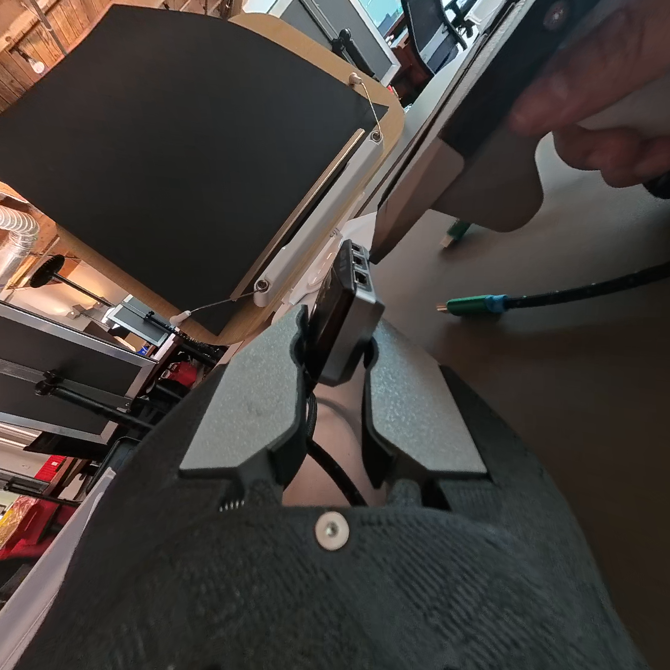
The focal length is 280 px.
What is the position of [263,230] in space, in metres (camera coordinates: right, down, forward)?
(-0.068, -0.100, 0.271)

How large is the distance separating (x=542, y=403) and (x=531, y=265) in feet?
0.304

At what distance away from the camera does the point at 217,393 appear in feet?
0.271

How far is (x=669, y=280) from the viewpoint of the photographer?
12.2 cm

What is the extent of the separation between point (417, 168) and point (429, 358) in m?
0.079

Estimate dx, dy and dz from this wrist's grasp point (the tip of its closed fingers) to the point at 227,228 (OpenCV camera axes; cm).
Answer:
(-10.4, -8.8, 11.9)

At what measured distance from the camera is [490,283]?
19.1 centimetres

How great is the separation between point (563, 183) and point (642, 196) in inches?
2.17

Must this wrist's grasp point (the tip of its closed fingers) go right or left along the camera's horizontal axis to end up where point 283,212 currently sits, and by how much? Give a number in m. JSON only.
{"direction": "left", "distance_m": 0.050}

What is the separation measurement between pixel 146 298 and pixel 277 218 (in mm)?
146

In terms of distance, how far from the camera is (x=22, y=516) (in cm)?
188.8

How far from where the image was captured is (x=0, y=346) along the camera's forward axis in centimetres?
54.4

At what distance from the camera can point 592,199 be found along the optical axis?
17.2 centimetres

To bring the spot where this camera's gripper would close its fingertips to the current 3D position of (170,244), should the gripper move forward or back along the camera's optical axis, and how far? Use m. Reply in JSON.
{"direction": "forward", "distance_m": 0.116}

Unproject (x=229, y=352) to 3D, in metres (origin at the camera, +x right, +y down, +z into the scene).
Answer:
(-0.218, 0.036, 0.579)

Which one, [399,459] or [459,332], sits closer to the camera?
[399,459]

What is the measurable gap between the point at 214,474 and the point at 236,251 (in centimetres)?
24.3

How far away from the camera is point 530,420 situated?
0.129 m

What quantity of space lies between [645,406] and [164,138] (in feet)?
1.369

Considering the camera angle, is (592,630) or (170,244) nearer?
(592,630)

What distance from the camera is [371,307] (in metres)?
0.097

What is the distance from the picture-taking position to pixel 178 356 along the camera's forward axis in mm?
2982

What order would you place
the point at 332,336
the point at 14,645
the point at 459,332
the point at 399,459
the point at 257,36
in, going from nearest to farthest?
1. the point at 399,459
2. the point at 332,336
3. the point at 459,332
4. the point at 14,645
5. the point at 257,36

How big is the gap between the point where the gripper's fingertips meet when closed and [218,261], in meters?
0.168

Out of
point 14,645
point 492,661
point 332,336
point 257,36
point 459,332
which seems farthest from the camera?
point 257,36

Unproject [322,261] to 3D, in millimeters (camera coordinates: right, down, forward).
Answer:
(-20, -116, 442)
